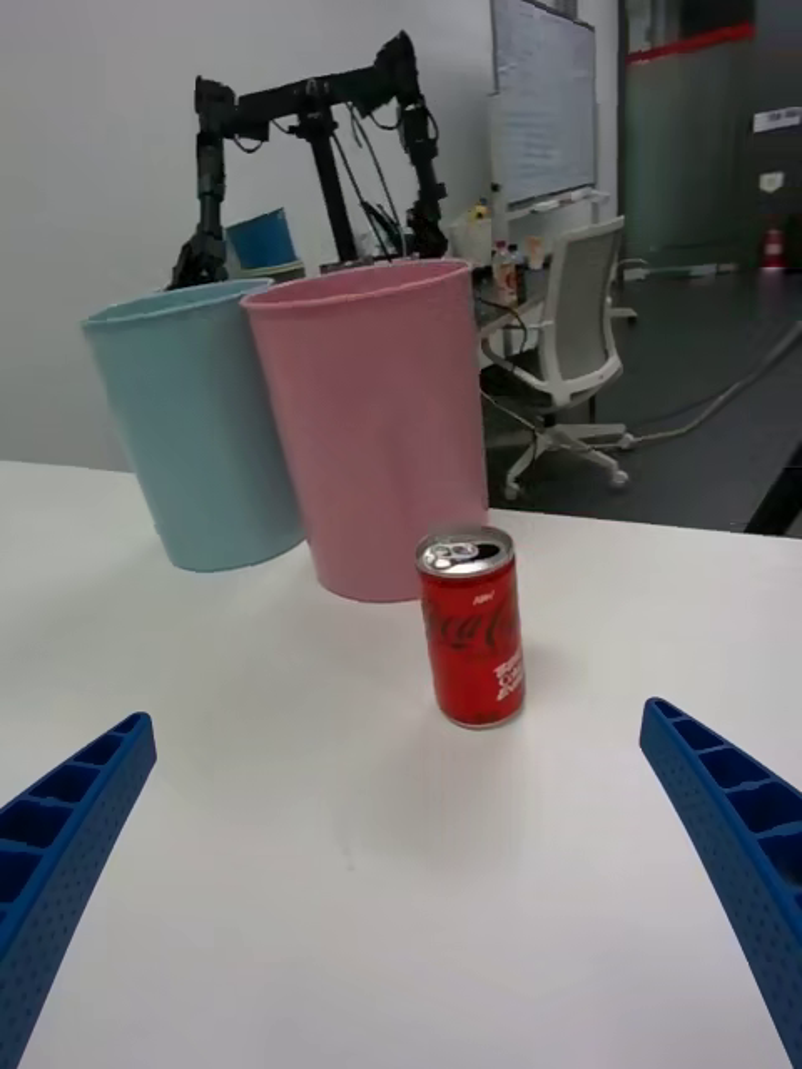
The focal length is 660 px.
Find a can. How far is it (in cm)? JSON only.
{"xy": [470, 625], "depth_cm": 33.2}
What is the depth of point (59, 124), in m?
1.579
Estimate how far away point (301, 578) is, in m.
0.548
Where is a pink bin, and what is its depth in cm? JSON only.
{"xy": [371, 425], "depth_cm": 42.7}
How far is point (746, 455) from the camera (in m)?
2.625
